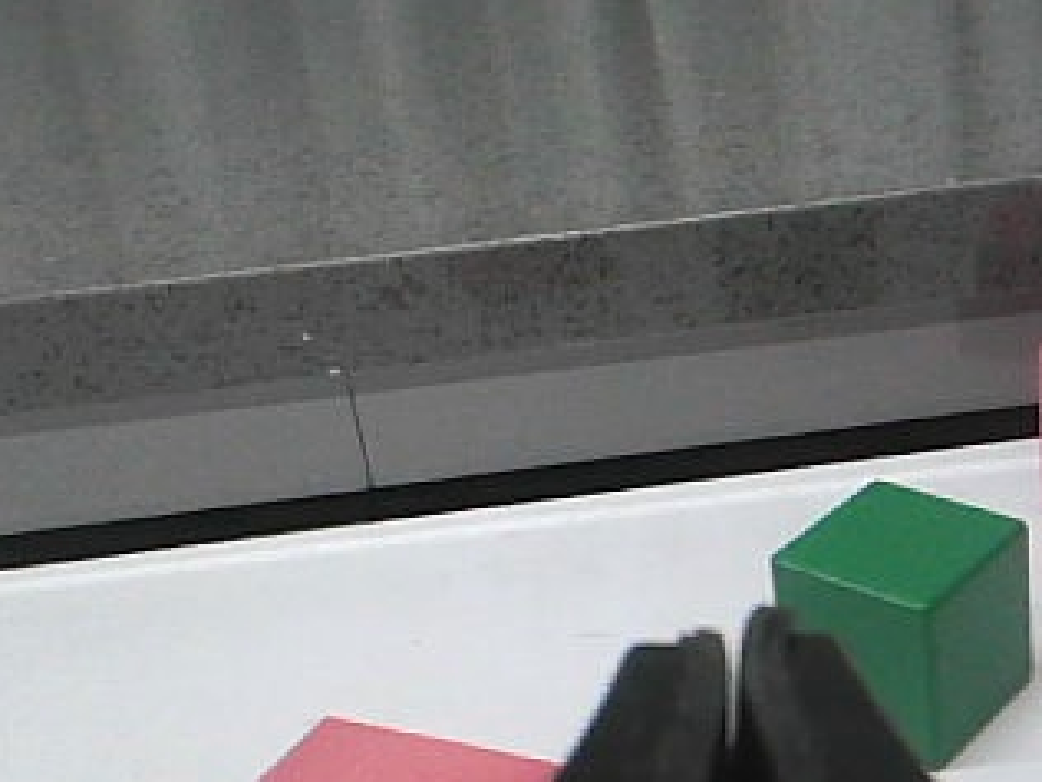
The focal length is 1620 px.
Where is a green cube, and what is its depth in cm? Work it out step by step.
Position in the image: (911, 575)
Edges: (844, 503), (1016, 691)
Span in pixels = √((1016 - 844)² + (691 - 503)²) = 255 px
True span ≈ 6.6 cm
Depth = focal length · true span / span in pixels = 1620 · 6.6 / 255 = 41.9 cm
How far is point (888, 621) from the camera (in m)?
0.399
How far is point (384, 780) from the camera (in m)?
0.336
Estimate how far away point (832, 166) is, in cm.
55.6
